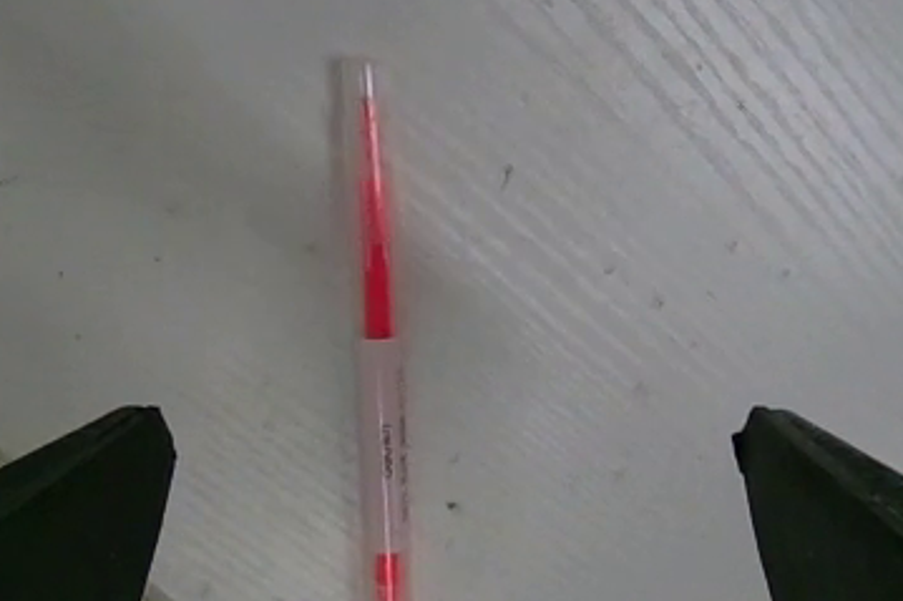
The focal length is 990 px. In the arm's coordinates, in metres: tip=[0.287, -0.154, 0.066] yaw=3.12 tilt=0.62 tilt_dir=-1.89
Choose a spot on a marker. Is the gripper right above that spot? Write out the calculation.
Marker: pixel (381, 421)
Where the gripper would land: (410, 320)
Error right in the picture ≈ -0.008 m
Error up in the picture ≈ -0.021 m
Picture right, in the arm's axes = (cos(yaw), sin(yaw)) = (cos(3.12), sin(3.12)) = (-1.000, 0.022)
Picture up, in the arm's axes = (-sin(yaw), cos(yaw)) = (-0.022, -1.000)
Move = error right * picture right + error up * picture up = -0.008 * (-1.000, 0.022) + (-0.021) * (-0.022, -1.000) = (0.008, 0.021) m
New position = tip + move = (0.287, -0.154) + (0.008, 0.021) = (0.295, -0.133) m
Length of the move = sqrt(0.008^2 + 0.021^2) = 0.022 m
Lined up (within 0.02 m)? 0.022 >= 0.02, so no
